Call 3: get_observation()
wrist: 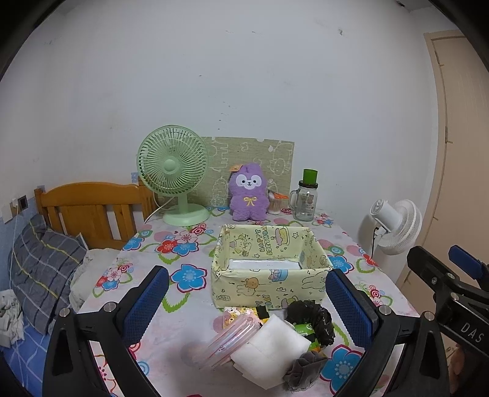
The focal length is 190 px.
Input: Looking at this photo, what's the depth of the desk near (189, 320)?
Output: 10.7 inches
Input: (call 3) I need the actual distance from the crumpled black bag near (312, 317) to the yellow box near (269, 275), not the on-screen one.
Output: 4.0 inches
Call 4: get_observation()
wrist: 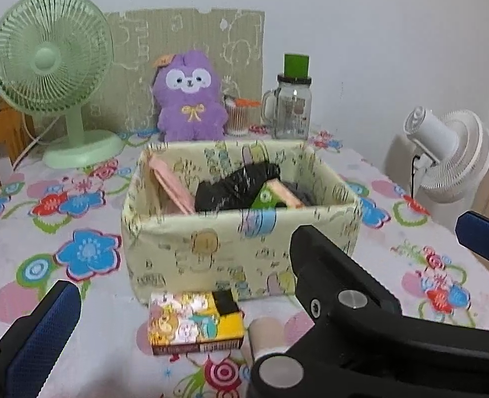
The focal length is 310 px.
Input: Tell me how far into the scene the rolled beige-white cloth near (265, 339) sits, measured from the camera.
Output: 8.8 inches
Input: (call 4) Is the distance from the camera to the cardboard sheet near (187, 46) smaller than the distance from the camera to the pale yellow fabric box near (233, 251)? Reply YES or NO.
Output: NO
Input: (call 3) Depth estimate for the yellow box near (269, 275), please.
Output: 10.4 inches
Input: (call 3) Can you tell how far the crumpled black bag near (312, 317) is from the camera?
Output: 9.8 inches
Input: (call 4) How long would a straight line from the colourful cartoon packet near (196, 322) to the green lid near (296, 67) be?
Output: 20.3 inches
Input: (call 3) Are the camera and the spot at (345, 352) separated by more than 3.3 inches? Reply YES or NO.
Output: YES
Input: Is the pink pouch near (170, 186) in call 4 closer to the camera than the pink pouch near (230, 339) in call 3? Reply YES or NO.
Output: NO
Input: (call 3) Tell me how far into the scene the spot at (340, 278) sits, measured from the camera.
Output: 3.6 inches
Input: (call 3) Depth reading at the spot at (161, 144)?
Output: 17.9 inches
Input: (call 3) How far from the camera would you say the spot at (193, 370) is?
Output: 7.4 inches
